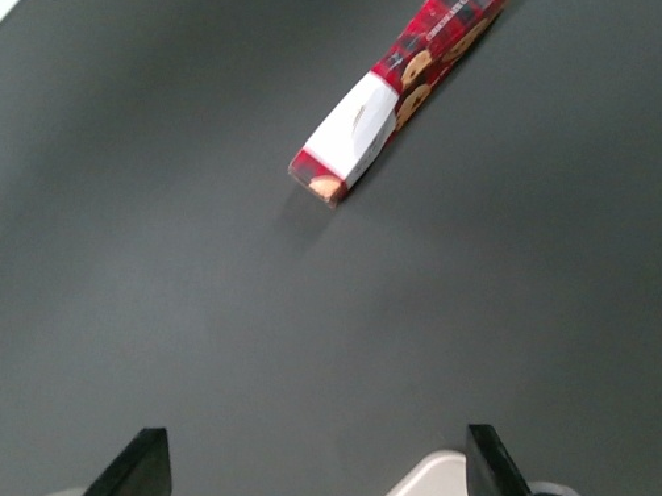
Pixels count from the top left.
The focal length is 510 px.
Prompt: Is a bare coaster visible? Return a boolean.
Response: False

Prompt: Could you check if the red cookie box located at <407, 73> is closer to the camera than 97cm? Return a boolean.
Response: True

Prompt: depth of point <167, 99>
Round it.
Response: ~47cm.

